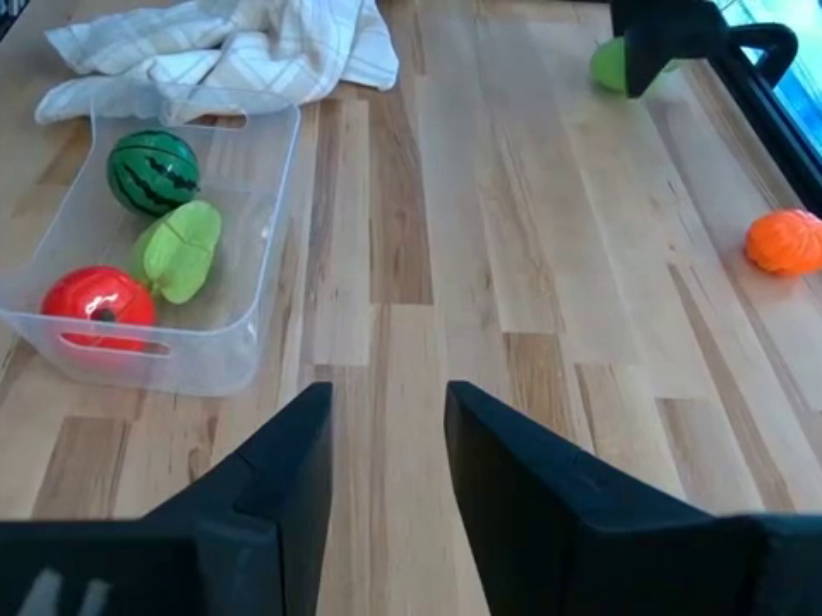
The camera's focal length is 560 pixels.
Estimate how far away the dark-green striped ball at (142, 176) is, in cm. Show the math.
Physical size ≈ 5.8 cm
Edge pixels: (114, 191), (192, 152)
Apparent size = √((192 − 114)² + (191 − 152)²) = 87 px
Depth = focal length × physical size / apparent size = 560 × 5.8 / 87 = 37.3 cm
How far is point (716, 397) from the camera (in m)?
0.35
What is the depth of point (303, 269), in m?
0.39
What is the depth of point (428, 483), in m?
0.31
